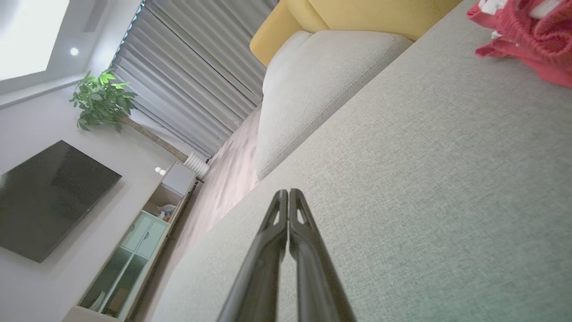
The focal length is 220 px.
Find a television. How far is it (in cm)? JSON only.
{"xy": [49, 197], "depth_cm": 194.4}
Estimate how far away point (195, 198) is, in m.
2.987
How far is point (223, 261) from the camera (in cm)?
38.9
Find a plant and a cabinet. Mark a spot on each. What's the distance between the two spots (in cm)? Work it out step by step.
Plant: at (103, 98), depth ~ 274.1 cm
Cabinet: at (134, 242), depth ~ 201.3 cm
Offset across the image ~ 186.3 cm
Depth offset = 274.1 - 201.3 = 72.8 cm
Total distance = sqrt(offset across the image**2 + depth offset**2) = sqrt(186.3**2 + 72.8**2) = 200.0 cm
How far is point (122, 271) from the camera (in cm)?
192.7
